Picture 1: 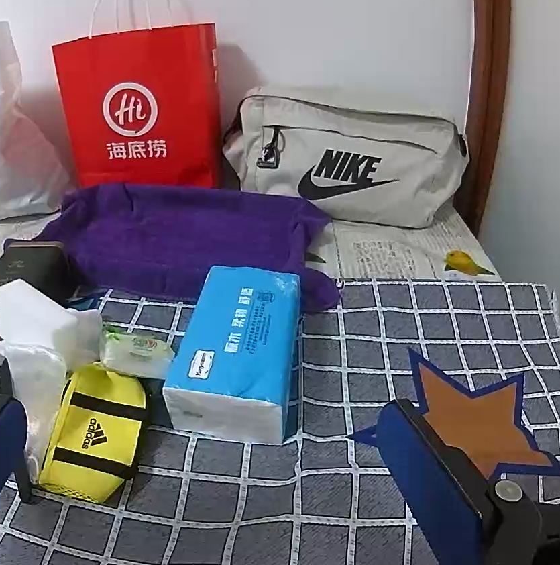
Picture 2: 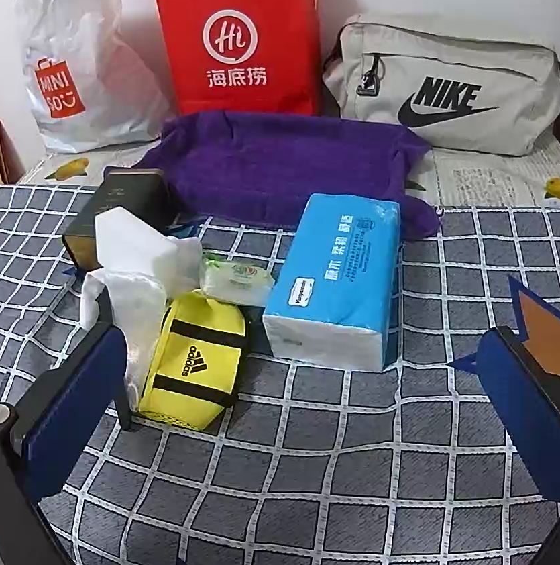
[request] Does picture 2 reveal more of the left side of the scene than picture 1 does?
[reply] yes
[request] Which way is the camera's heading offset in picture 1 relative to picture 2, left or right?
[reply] right
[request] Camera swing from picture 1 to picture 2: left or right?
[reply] left
